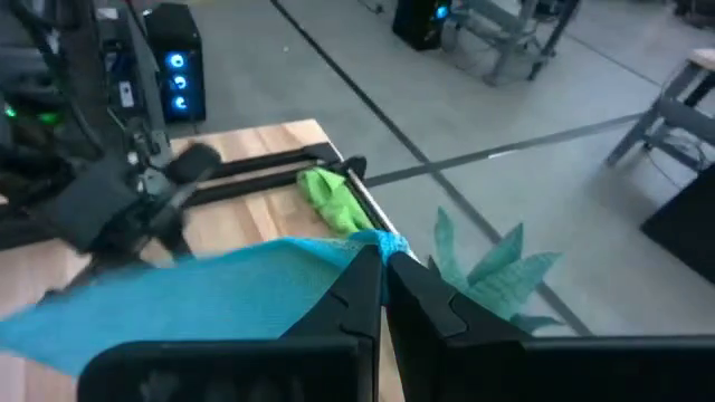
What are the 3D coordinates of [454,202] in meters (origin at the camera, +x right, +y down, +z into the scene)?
(0.562, 0.020, 2.075)

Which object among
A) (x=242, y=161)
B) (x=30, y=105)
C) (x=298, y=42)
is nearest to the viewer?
(x=30, y=105)

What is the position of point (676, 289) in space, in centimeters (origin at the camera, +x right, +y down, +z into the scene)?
(171.4, 48.5, 191.8)

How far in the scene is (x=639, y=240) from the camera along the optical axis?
2146 millimetres

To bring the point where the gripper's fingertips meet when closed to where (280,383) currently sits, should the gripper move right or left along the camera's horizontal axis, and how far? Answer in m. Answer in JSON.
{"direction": "left", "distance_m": 0.018}

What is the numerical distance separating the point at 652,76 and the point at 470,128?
292.8cm

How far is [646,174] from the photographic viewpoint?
267.6 cm

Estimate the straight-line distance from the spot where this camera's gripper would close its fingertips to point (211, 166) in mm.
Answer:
247

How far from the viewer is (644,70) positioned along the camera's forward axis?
4.067 metres

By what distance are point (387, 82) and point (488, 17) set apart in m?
1.081

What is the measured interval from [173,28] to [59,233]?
197.3cm

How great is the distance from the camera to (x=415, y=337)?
0.071m

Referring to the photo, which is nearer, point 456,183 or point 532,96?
point 456,183

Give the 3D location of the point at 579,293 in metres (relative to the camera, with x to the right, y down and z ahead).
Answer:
(1.109, 0.467, 1.786)

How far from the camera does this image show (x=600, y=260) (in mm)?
1969

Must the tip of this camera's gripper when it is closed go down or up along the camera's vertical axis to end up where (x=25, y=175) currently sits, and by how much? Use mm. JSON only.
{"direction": "up", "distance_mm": 34}

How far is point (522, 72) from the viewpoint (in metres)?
3.441

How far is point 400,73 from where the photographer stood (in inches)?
121.88

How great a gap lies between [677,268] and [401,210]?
161.7 cm

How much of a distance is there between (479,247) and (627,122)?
8.239 ft

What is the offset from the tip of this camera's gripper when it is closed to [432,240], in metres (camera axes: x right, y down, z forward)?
(0.380, 0.192, 1.734)

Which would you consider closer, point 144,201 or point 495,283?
point 144,201

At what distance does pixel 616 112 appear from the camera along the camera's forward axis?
3326mm

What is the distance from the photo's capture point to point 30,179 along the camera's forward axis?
9.90 inches

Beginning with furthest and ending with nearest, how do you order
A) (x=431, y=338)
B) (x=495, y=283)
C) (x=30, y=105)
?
(x=495, y=283), (x=30, y=105), (x=431, y=338)

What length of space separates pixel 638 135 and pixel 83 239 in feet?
10.407

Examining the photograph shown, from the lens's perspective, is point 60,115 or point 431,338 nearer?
point 431,338
